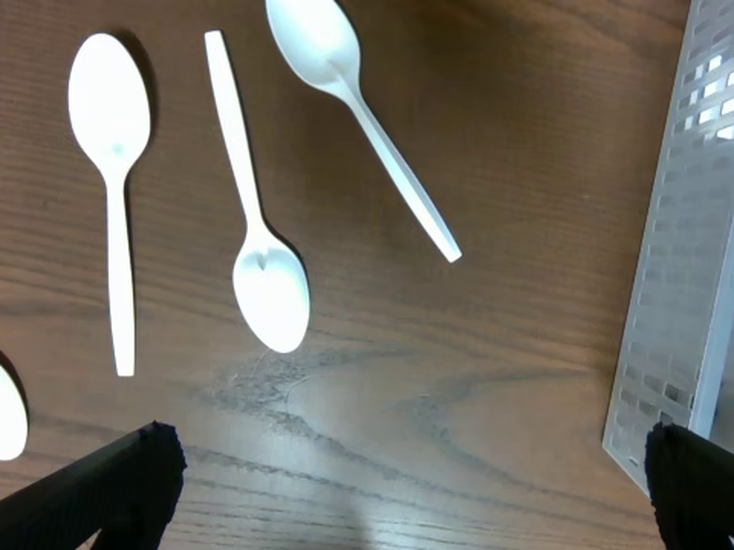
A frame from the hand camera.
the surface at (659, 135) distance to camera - 0.269 metres
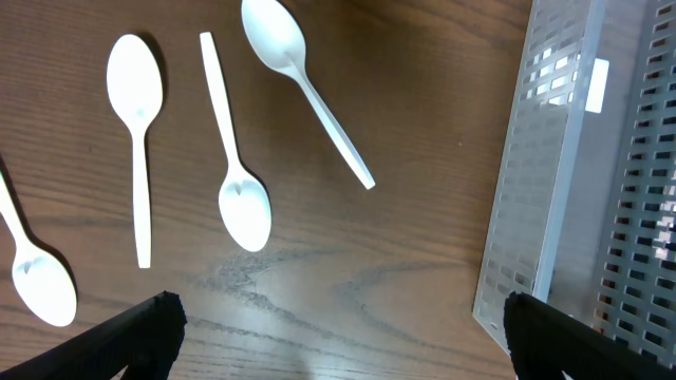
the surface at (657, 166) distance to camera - 0.261 metres
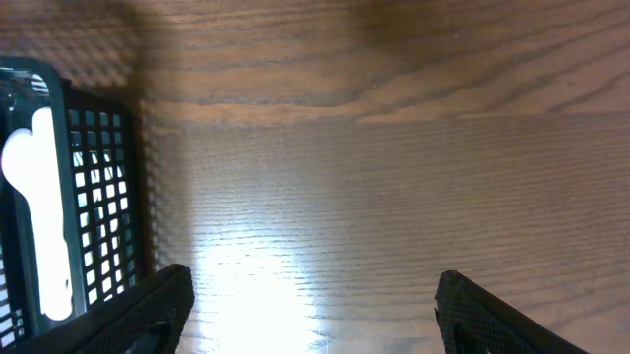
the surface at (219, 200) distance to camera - 0.256 metres
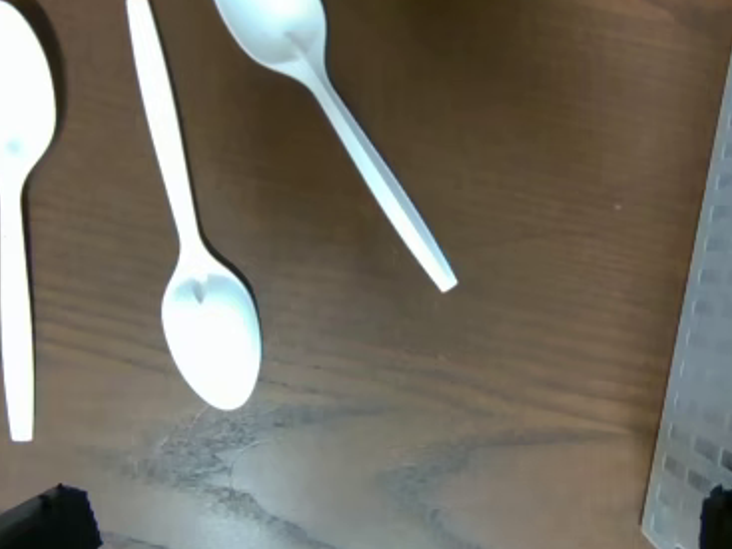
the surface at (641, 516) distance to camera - 0.283 metres
